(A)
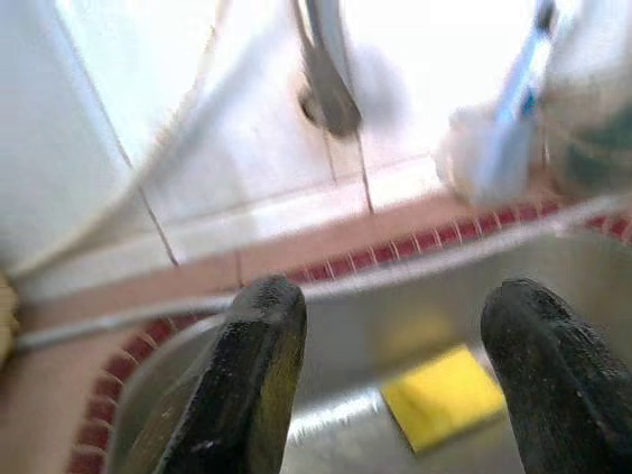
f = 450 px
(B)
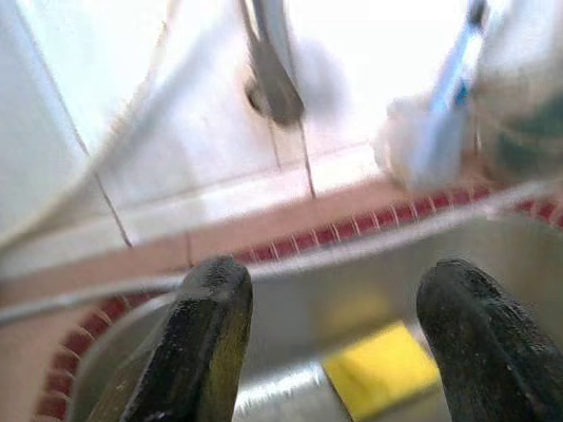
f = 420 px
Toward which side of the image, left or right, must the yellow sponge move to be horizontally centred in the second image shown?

left

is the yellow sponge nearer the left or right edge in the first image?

right

